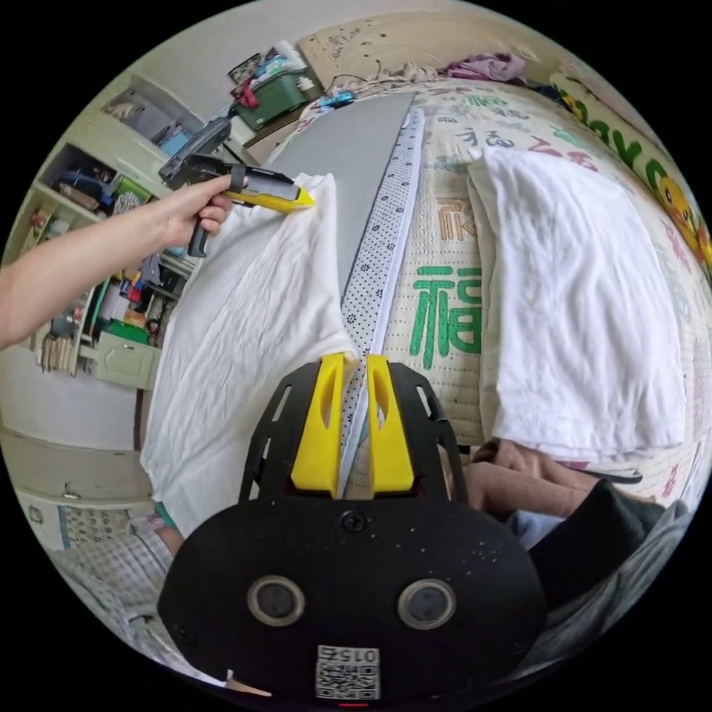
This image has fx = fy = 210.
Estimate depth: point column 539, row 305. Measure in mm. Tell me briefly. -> About 118 mm from the camera.
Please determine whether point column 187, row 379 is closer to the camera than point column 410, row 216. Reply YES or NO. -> NO
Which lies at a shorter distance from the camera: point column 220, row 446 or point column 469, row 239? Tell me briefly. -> Looks like point column 469, row 239.
